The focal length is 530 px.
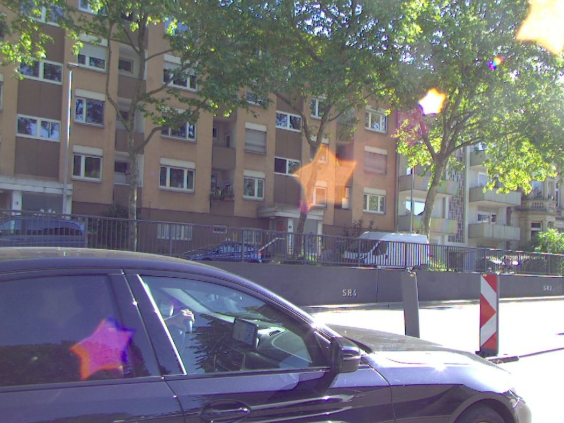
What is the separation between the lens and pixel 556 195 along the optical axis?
51618mm

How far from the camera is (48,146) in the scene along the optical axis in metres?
25.6

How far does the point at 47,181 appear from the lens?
2342 centimetres

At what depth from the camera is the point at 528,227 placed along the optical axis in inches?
1968

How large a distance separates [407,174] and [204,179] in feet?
50.8

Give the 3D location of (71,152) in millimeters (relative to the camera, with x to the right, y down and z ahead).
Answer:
(-10649, -2897, 26234)

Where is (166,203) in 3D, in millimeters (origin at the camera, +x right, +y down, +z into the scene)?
(-6374, -430, 28849)

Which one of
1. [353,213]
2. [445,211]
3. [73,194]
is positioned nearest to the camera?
[73,194]

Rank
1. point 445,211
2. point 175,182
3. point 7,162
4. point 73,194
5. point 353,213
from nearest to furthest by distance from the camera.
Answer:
point 7,162 < point 73,194 < point 175,182 < point 353,213 < point 445,211

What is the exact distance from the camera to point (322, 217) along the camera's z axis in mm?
35103

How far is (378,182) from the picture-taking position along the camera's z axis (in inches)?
1500

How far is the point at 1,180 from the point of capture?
22325 millimetres

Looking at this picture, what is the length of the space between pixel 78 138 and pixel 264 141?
11244mm

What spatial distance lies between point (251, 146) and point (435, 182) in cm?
1189

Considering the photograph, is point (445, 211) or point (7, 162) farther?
point (445, 211)

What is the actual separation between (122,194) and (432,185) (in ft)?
59.3

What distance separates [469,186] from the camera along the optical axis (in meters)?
43.4

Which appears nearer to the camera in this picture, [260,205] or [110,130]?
[110,130]

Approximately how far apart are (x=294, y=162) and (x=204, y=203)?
293 inches

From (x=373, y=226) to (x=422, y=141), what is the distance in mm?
6001

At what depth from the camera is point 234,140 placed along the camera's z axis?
31613 mm

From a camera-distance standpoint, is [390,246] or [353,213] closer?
[390,246]

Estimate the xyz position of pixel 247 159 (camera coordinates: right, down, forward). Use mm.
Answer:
(-2119, -2983, 32017)
